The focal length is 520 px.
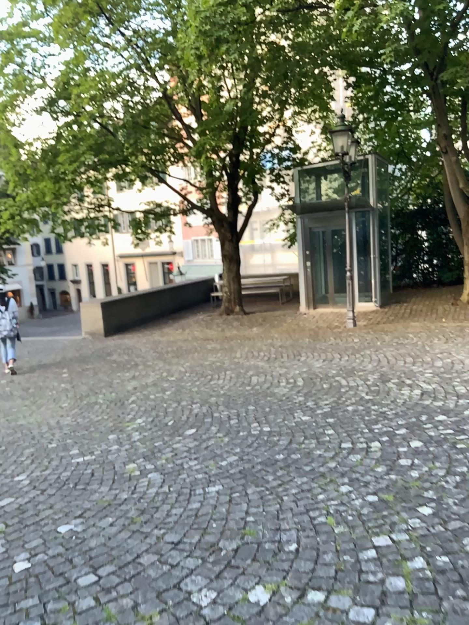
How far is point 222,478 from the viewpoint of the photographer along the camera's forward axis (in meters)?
3.31

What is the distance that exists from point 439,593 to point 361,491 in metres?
0.89

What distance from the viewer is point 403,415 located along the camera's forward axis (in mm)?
4062

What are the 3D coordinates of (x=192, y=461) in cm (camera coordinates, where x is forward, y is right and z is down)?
(369, -29, 110)

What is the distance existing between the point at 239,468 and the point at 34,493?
1.38 meters

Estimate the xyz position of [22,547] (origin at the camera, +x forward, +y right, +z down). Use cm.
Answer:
(274, -111, 127)

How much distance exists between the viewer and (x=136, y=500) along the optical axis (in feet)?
10.4

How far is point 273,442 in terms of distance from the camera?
3854 millimetres

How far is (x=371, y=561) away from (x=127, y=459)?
7.20 ft

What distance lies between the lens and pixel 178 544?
2561 millimetres

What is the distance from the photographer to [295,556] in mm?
2318

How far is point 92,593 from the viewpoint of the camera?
2242mm

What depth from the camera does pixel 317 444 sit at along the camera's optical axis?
12.1ft

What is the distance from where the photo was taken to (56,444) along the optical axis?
449cm

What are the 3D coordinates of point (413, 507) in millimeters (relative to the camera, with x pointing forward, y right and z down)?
(2617, 897, 1012)
